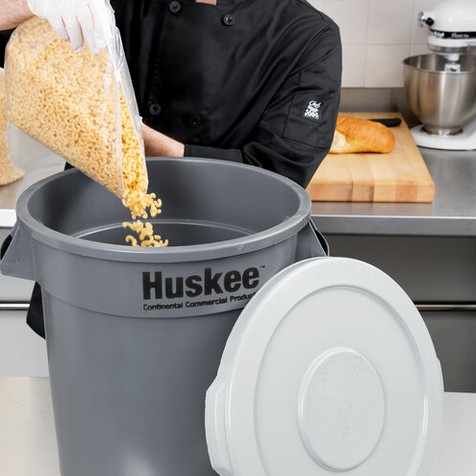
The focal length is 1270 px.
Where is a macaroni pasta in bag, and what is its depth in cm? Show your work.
Location: (82, 112)
Opposite edges: (22, 24), (164, 243)
Size in the image = √((164 − 22)² + (243 − 24)²) = 261 px
Actual size ≈ 36.7 cm
Depth = focal length × actual size ÷ size in the image = 1270 × 36.7 ÷ 261 = 178.6 cm
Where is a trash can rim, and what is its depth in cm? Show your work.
Location: (168, 252)
Opposite edges: (24, 226), (307, 223)
Size in the image = √((307 − 24)² + (226 − 223)²) = 283 px
Actual size ≈ 34.9 cm
Depth = focal length × actual size ÷ size in the image = 1270 × 34.9 ÷ 283 = 156.6 cm
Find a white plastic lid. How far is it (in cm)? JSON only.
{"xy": [327, 411], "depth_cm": 161.0}
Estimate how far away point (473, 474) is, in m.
1.829
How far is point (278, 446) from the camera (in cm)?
157.7
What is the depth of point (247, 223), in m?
1.883
